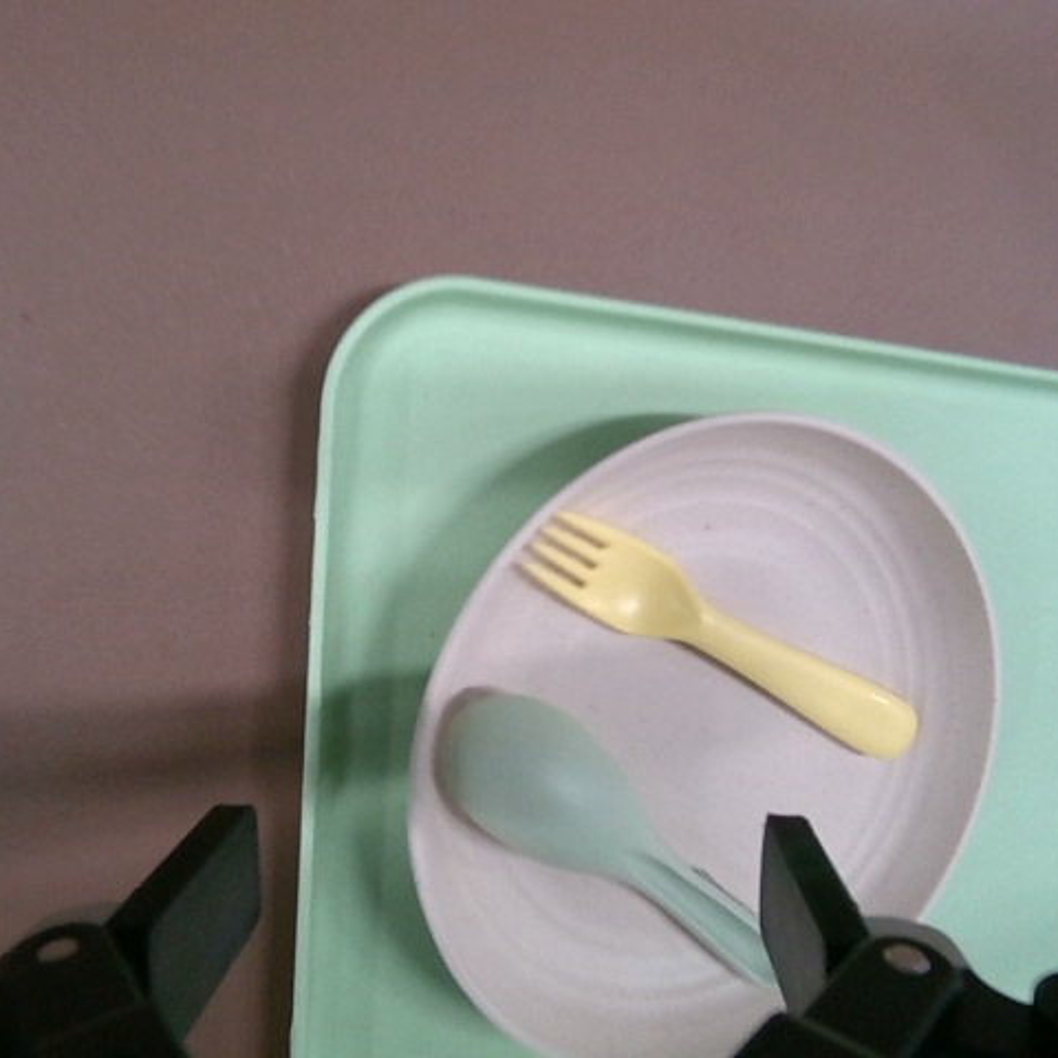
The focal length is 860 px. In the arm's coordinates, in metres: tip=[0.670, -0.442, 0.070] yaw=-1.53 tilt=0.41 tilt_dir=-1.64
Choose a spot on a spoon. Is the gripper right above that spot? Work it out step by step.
Spoon: at (525, 770)
Where the gripper would land: (436, 758)
Error right in the picture: about 0.024 m
Error up in the picture: about -0.007 m
Picture right, in the arm's axes = (cos(yaw), sin(yaw)) = (cos(-1.53), sin(-1.53)) = (0.041, -0.999)
Picture up, in the arm's axes = (-sin(yaw), cos(yaw)) = (0.999, 0.041)
Move = error right * picture right + error up * picture up = 0.024 * (0.041, -0.999) + (-0.007) * (0.999, 0.041) = (-0.006, -0.024) m
Goal = tip + move = (0.670, -0.442) + (-0.006, -0.024) = (0.664, -0.466) m
Length of the move = sqrt((-0.006)^2 + (-0.024)^2) = 0.025 m
Lined up (within 0.02 m)? 0.025 >= 0.02, so no
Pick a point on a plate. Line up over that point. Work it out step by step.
Plate: at (805, 530)
Where the gripper would land: (436, 758)
Error right in the picture: about 0.115 m
Error up in the picture: about 0.050 m
Picture right, in the arm's axes = (cos(yaw), sin(yaw)) = (cos(-1.53), sin(-1.53)) = (0.041, -0.999)
Picture up, in the arm's axes = (-sin(yaw), cos(yaw)) = (0.999, 0.041)
Move = error right * picture right + error up * picture up = 0.115 * (0.041, -0.999) + 0.050 * (0.999, 0.041) = (0.055, -0.113) m
Goal = tip + move = (0.670, -0.442) + (0.055, -0.113) = (0.725, -0.555) m
Length of the move = sqrt(0.055^2 + (-0.113)^2) = 0.126 m
Lined up before moving (within 0.02 m)? 0.126 >= 0.02, so no
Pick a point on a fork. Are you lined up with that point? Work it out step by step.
Fork: at (609, 574)
Where the gripper would land: (436, 758)
Error right in the picture: about 0.052 m
Error up in the picture: about 0.043 m
Picture right, in the arm's axes = (cos(yaw), sin(yaw)) = (cos(-1.53), sin(-1.53)) = (0.041, -0.999)
Picture up, in the arm's axes = (-sin(yaw), cos(yaw)) = (0.999, 0.041)
Move = error right * picture right + error up * picture up = 0.052 * (0.041, -0.999) + 0.043 * (0.999, 0.041) = (0.045, -0.050) m
Goal = tip + move = (0.670, -0.442) + (0.045, -0.050) = (0.715, -0.492) m
Length of the move = sqrt(0.045^2 + (-0.050)^2) = 0.067 m
Lined up (within 0.02 m)? 0.067 >= 0.02, so no
